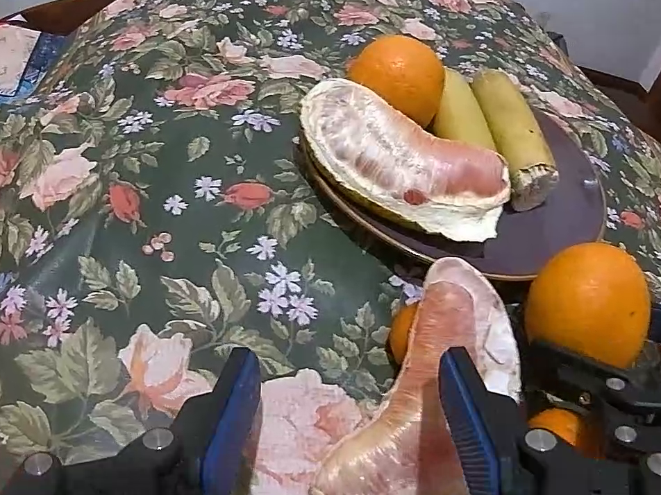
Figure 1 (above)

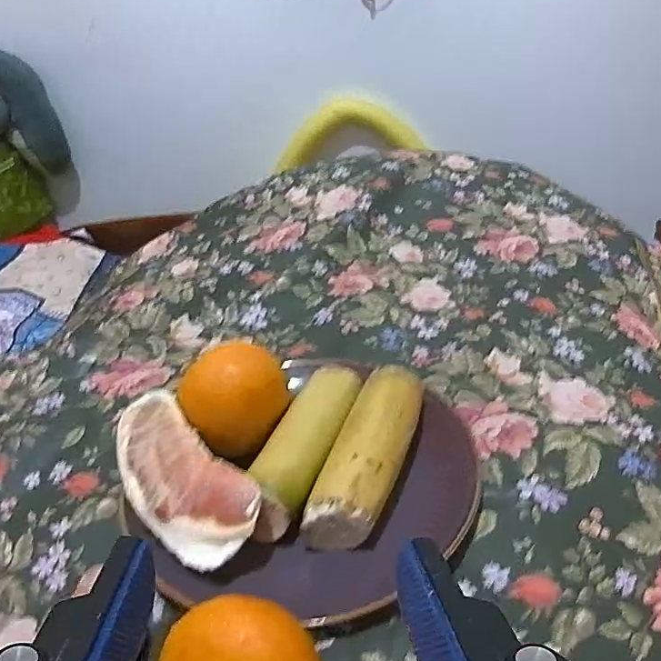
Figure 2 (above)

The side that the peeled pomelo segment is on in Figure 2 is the left.
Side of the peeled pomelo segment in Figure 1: right.
